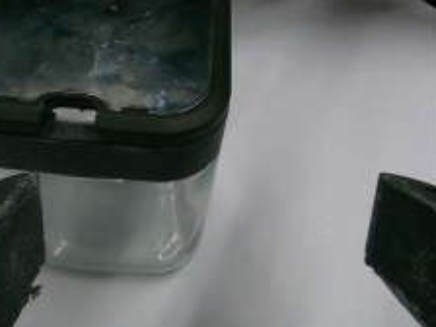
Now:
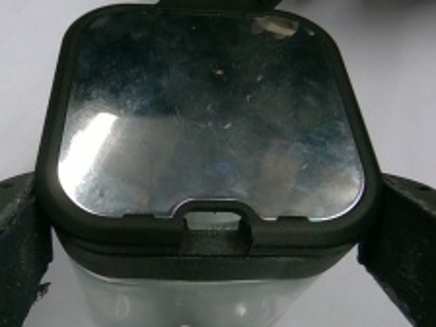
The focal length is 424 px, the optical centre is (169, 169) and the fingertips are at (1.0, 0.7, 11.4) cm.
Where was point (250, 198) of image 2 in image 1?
[104, 94]
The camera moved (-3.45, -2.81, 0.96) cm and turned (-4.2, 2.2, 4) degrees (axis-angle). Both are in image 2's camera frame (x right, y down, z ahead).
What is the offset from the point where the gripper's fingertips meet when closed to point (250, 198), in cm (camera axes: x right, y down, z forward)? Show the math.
Same point in image 1: (104, 94)
Lens distortion: small
Without the rotation = (104, 94) rotated by (4.2, -2.2, -4) degrees = (80, 66)
Disparity in x = 80 - 250 = -170 px
Pixels from centre = 80 - 169 = -89 px
Depth = (focal length * move right - pixels from centre * move ahead) / disparity = (424 * (-3.45) - (-89) * 0.96) / (-170) = (-1462.8 - (-85.44)) / (-170) = -1377.36 / (-170) = 8.1 cm
Right of the camera = (x - centre x) * depth / focal length = (250 - 169) * 8.1 / 424 = 1.5 cm
Down from the camera = (y - centre y) * depth / focal length = (198 - 169) * 8.1 / 424 = 0.6 cm
From the fingertips = (right, down, depth) - fingertips = (1.5, 0.6, 8.1) - (1.0, 0.7, 11.4) = (0.5, -0.1, -3.3) cm
If I closed now, would that point be between the fingertips? maybe
